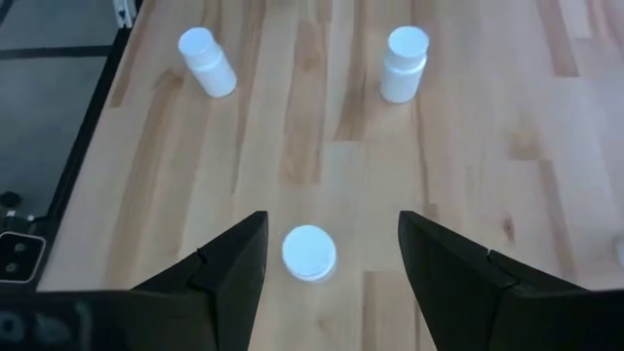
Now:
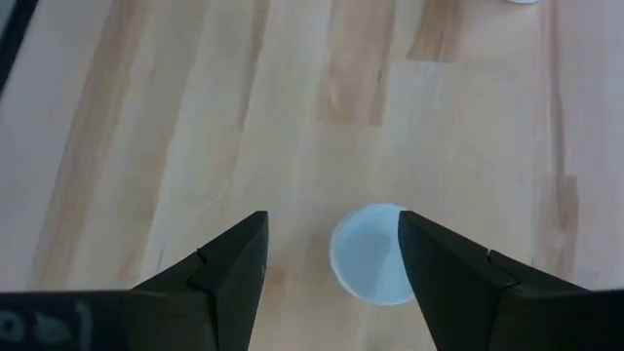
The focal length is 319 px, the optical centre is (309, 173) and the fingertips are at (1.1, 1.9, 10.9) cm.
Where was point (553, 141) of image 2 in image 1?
[422, 184]
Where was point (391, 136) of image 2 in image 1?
[326, 190]
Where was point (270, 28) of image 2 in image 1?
[249, 128]
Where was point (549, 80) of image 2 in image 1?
[418, 148]
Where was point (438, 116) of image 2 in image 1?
[354, 175]
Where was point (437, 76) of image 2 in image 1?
[352, 150]
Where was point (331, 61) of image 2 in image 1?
[287, 145]
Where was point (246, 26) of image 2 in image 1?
[233, 128]
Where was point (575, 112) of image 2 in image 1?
[434, 166]
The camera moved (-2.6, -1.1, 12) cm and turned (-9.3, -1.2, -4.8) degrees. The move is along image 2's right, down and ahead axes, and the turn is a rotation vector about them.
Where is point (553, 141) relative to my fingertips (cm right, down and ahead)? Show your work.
In image 1: (422, 184)
Lens distortion: small
Without the rotation = (422, 184) rotated by (9.3, 1.2, 4.8) degrees = (431, 142)
Disparity in x = 431 - 553 = -122 px
Pixels from centre = 431 - 309 = 122 px
Depth = (focal length · move right - pixels from centre · move ahead) / disparity = (319 · (-2.6) - 122 · 12) / (-122) = (-829.4 - 1464) / (-122) = -2293.4 / (-122) = 18.8 cm
Right of the camera ≈ 14.6 cm
Down from the camera ≈ -1.9 cm
Offset = (right, down, depth) - fingertips = (14.6, -1.9, 18.8) - (1.1, 1.9, 10.9) = (13.5, -3.8, 7.9) cm
Would the fingertips close on that exact spot? no
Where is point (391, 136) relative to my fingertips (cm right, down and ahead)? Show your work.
In image 1: (326, 190)
Lens distortion: small
Without the rotation = (326, 190) rotated by (9.3, 1.2, 4.8) degrees = (333, 140)
Disparity in x = 333 - 391 = -58 px
Pixels from centre = 333 - 309 = 24 px
Depth = (focal length · move right - pixels from centre · move ahead) / disparity = (319 · (-2.6) - 24 · 12) / (-58) = (-829.4 - 288) / (-58) = -1117.4 / (-58) = 19.3 cm
Right of the camera = (x - centre x) · depth / focal length = (391 - 309) · 19.3 / 319 = 5.0 cm
Down from the camera = (y - centre y) · depth / focal length = (136 - 173) · 19.3 / 319 = -2.2 cm
Offset = (right, down, depth) - fingertips = (5.0, -2.2, 19.3) - (1.1, 1.9, 10.9) = (3.9, -4.1, 8.4) cm
Would the fingertips close on that exact spot? no
